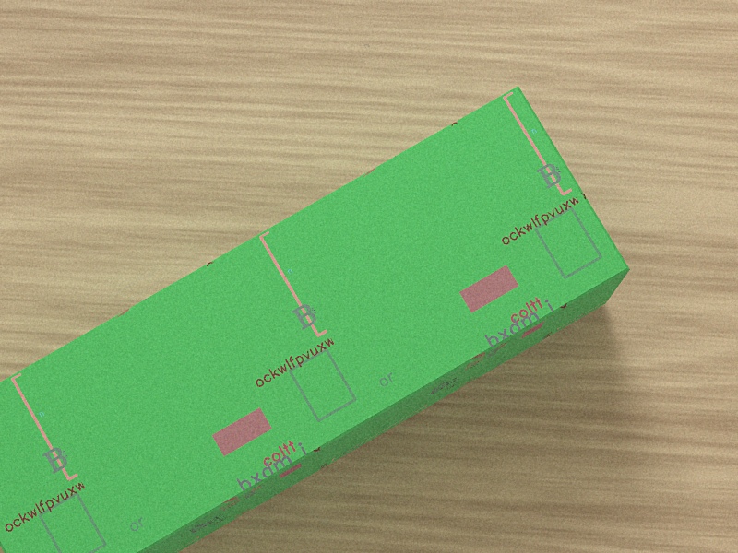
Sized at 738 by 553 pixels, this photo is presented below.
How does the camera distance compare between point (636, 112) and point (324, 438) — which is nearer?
point (324, 438)

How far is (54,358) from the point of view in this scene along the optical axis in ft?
2.09

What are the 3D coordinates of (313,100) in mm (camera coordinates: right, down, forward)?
(-18, -57, 723)

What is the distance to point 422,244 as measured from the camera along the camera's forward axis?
641 millimetres

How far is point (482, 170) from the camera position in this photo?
64.4 centimetres

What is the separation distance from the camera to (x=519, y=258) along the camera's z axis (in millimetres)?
641

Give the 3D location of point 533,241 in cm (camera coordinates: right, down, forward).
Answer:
(4.8, -1.0, 64.1)

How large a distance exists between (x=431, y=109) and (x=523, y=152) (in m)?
0.08

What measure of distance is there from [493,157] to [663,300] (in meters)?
0.10

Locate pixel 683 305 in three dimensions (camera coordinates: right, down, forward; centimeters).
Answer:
(10.1, 0.9, 71.2)

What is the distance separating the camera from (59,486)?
0.63 meters

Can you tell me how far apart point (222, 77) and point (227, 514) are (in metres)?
0.15

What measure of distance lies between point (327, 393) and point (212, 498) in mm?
44

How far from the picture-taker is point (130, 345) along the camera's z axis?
638 mm

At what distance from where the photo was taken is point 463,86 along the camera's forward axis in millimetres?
724

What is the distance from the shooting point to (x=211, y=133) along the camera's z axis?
72.2 centimetres

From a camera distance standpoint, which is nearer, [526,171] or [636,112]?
[526,171]

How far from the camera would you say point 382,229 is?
64.2cm
